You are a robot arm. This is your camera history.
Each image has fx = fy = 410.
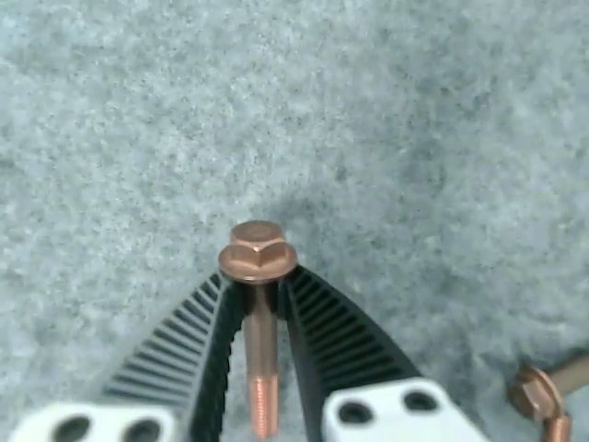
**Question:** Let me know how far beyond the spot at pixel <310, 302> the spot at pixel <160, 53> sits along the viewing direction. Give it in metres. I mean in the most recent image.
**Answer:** by 0.032 m

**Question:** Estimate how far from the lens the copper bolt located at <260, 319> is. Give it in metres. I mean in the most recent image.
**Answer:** 0.119 m, roughly.

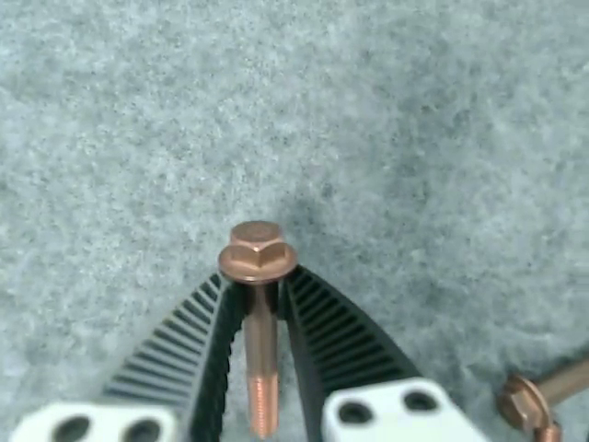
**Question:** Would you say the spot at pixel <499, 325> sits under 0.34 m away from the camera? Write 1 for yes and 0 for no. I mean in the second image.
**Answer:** 1

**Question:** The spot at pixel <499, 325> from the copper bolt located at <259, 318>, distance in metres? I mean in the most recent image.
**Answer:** Best guess: 0.092 m.

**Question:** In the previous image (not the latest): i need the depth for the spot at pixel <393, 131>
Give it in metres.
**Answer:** Its depth is about 0.147 m.

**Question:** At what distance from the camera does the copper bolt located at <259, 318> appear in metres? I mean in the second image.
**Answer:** Depth: 0.119 m.

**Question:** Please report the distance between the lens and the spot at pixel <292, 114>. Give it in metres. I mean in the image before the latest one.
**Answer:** Maybe 0.143 m.

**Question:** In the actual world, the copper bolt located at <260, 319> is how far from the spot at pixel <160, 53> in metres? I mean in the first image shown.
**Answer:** That's roughly 0.093 m.

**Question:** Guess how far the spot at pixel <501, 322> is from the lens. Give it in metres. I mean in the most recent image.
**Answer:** 0.153 m, roughly.

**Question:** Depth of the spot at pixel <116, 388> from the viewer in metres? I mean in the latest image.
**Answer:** Roughly 0.082 m.

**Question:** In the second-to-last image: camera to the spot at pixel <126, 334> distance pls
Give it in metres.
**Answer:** It's 0.135 m away.

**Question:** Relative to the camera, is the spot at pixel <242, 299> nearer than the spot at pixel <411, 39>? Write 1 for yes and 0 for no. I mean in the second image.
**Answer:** 1

